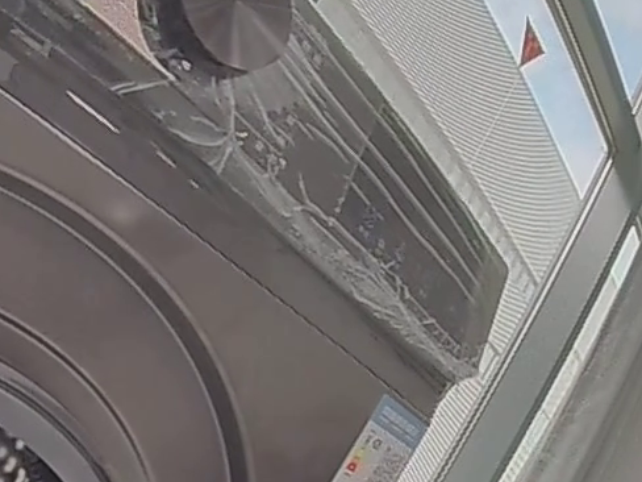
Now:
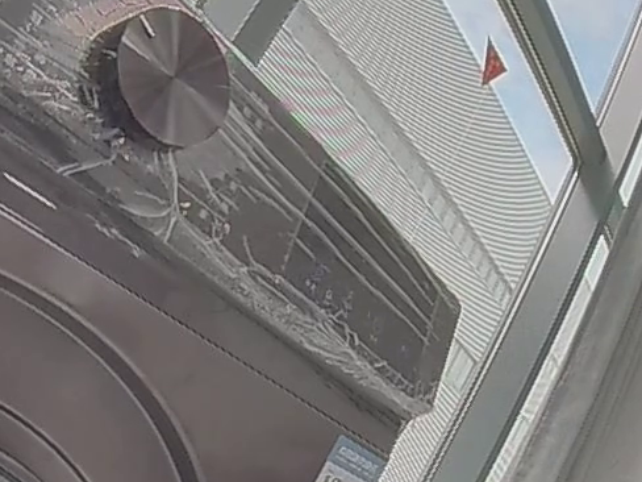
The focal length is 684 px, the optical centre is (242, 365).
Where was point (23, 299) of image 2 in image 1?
[69, 224]
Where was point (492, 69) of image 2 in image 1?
[529, 52]
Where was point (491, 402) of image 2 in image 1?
[515, 389]
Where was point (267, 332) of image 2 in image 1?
[317, 278]
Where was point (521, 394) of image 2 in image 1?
[546, 382]
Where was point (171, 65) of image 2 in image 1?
out of view
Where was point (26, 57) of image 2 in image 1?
out of view
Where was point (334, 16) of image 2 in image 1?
out of view
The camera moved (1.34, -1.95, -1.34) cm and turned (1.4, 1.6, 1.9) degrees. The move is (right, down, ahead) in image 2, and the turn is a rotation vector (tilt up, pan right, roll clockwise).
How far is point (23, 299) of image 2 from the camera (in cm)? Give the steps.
Same point in image 1: (69, 224)
Lens distortion: too large to triangulate
Depth ≈ 27.3 cm
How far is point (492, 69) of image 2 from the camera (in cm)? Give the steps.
Same point in image 1: (529, 52)
Lens distortion: too large to triangulate
Depth ≈ 170.7 cm
